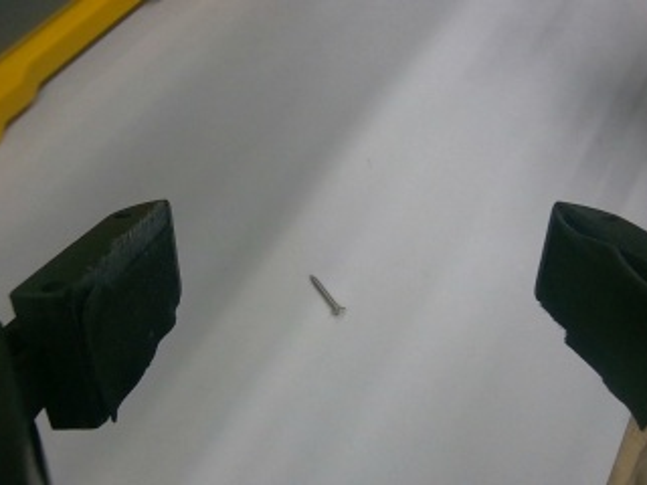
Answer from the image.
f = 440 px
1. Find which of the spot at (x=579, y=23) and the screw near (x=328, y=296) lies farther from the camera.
The spot at (x=579, y=23).
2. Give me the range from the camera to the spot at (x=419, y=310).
24.0 centimetres.
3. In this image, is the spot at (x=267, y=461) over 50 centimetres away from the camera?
No.
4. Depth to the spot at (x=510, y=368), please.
24.2 centimetres.
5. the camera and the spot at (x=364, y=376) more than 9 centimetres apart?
Yes.
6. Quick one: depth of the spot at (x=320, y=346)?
22.5 centimetres.
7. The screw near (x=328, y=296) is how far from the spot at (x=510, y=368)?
11.0 centimetres.
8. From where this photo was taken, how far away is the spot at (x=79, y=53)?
23.6 centimetres.
